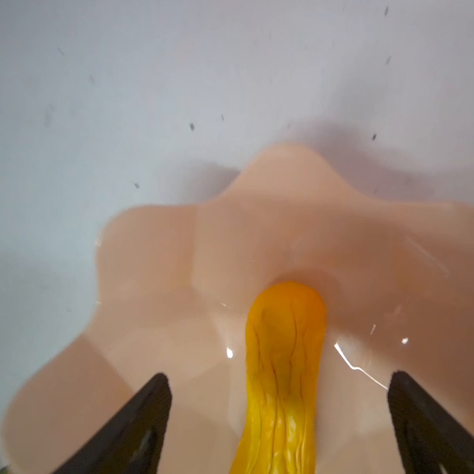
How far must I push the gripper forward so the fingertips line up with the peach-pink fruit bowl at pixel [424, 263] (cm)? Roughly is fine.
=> 5 centimeters from the fingertips.
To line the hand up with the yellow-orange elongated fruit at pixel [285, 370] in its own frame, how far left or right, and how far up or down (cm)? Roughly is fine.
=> It's 1 centimeter to the right and 3 centimeters down in the gripper's frame.
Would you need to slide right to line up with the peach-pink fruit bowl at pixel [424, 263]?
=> Yes
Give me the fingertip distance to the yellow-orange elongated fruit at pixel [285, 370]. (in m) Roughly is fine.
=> Roughly 0.04 meters.
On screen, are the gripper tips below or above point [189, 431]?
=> The gripper tips appear above point [189, 431] in the frame.
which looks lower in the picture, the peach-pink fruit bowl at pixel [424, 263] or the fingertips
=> The fingertips are lower in the picture.
